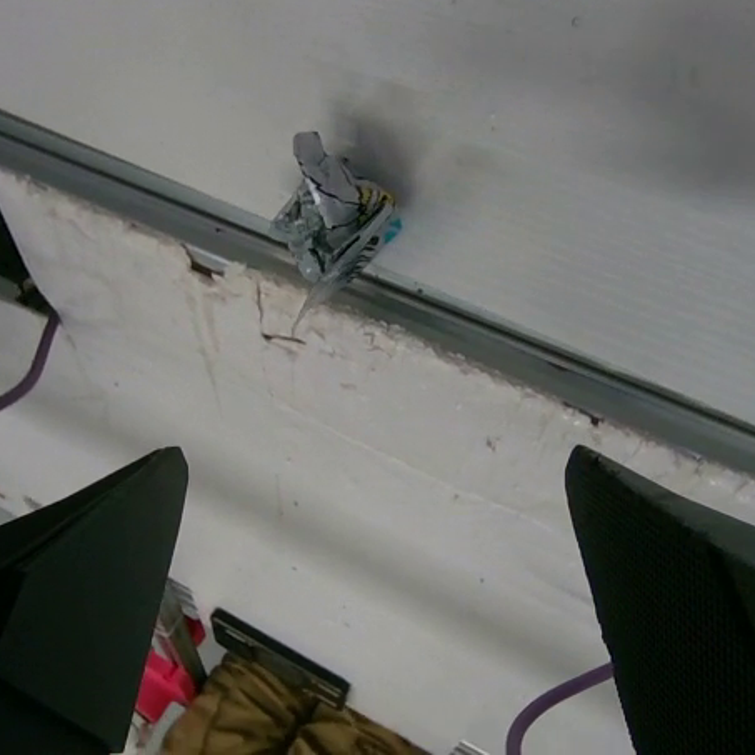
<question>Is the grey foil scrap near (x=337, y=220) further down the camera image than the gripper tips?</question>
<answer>No</answer>
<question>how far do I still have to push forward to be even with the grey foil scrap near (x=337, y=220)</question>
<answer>Around 8.6 cm</answer>
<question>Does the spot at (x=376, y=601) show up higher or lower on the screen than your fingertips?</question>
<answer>Lower</answer>
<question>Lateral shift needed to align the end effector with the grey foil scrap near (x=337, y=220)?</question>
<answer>Left by 1.2 cm</answer>
